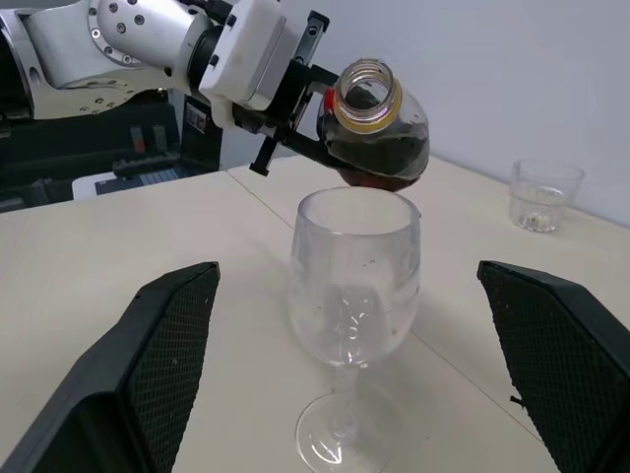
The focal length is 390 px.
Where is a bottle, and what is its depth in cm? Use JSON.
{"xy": [372, 125], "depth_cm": 18.7}
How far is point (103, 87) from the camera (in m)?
0.244
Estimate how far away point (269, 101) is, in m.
0.200
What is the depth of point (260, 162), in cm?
25.9
